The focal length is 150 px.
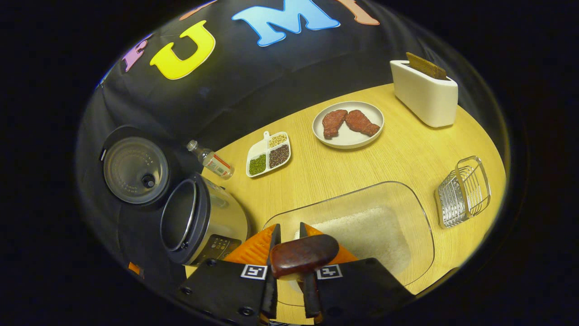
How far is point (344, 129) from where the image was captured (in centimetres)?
36.8

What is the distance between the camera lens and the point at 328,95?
0.54m

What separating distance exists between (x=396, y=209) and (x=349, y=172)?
0.446 ft

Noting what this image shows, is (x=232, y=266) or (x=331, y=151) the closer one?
(x=232, y=266)

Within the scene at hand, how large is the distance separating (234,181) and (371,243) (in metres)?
0.44

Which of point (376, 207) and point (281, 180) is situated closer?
point (376, 207)

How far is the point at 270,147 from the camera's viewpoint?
1.489ft

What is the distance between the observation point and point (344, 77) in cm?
47.1

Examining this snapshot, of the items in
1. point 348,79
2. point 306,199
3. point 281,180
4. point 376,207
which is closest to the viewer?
point 376,207

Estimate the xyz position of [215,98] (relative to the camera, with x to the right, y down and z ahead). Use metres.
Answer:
(-0.317, -0.323, 0.490)

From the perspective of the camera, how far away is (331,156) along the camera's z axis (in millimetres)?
341

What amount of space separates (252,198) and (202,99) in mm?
517

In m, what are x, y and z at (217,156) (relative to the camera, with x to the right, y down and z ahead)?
(-0.243, -0.038, 0.439)

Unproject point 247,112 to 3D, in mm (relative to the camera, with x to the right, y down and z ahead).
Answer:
(-187, -263, 565)

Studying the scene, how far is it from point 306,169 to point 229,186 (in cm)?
28.1

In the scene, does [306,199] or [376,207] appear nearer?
[376,207]

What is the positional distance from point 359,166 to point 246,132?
1.738ft

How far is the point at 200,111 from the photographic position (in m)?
0.51

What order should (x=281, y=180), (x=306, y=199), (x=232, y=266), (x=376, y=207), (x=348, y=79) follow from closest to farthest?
(x=232, y=266) → (x=376, y=207) → (x=306, y=199) → (x=281, y=180) → (x=348, y=79)

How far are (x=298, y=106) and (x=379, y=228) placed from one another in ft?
1.87

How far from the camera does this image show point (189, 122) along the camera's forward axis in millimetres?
532

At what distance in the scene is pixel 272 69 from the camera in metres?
0.43

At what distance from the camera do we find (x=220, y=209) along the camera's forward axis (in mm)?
233
